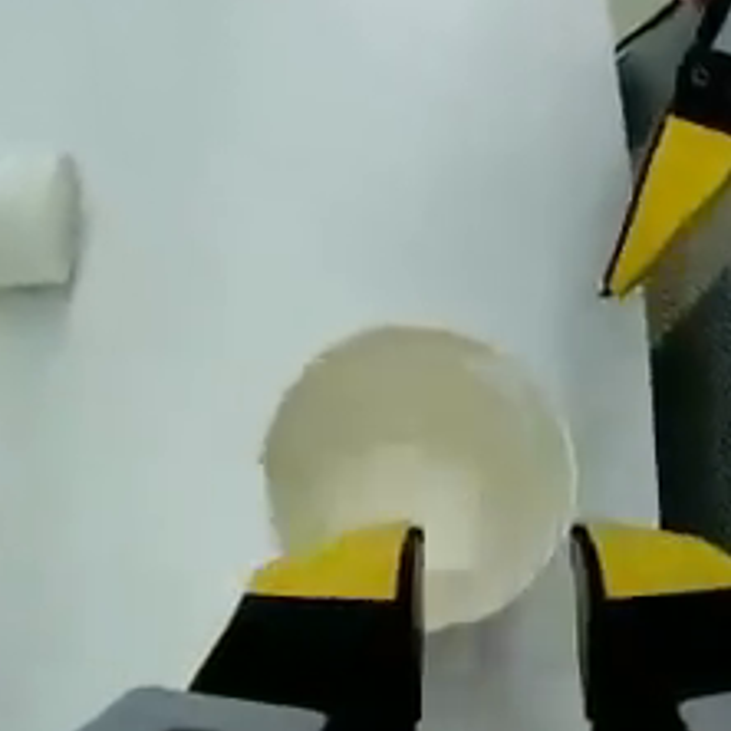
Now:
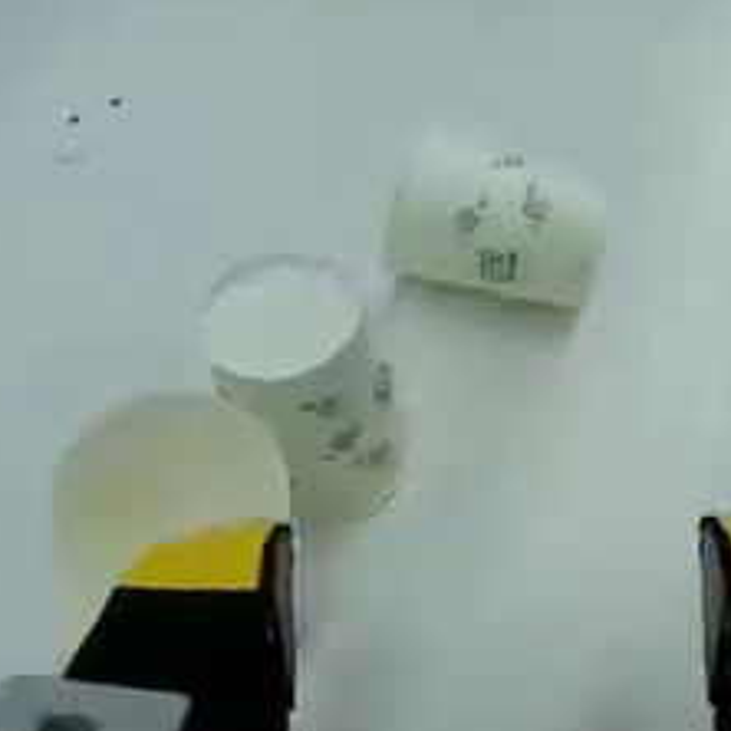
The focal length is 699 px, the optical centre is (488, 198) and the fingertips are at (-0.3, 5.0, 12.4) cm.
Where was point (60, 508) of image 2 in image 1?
out of view
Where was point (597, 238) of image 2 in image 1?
[59, 206]
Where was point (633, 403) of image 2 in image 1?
[140, 372]
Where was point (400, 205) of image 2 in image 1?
out of view
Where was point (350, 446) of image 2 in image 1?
out of view
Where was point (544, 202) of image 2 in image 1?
out of view
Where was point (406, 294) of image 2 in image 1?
out of view
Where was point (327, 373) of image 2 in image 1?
out of view
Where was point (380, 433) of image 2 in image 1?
out of view
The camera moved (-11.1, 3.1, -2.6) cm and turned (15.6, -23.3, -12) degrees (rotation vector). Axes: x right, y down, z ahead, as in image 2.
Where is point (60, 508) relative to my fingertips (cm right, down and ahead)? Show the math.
Same point in image 1: out of view, so can't triangulate
Estimated depth: about 15.3 cm
Right of the camera: about -11.9 cm
Down from the camera: about 8.6 cm
From the fingertips = (right, down, depth) - fingertips = (-11.9, 8.6, 15.3) - (-0.3, 5.0, 12.4) = (-11.6, 3.6, 2.9) cm
Between the fingers? no
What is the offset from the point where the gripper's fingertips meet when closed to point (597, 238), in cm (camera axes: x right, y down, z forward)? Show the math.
Same point in image 1: (59, 206)
Lens distortion: too large to triangulate
Estimated depth: about 28.8 cm
Right of the camera = (x - centre x) * depth / focal length = (597 - 488) * 28.8 / 699 = 4.5 cm
Down from the camera = (y - centre y) * depth / focal length = (238 - 198) * 28.8 / 699 = 1.6 cm
From the fingertips = (right, down, depth) - fingertips = (4.5, 1.6, 28.8) - (-0.3, 5.0, 12.4) = (4.8, -3.4, 16.4) cm
Between the fingers? no
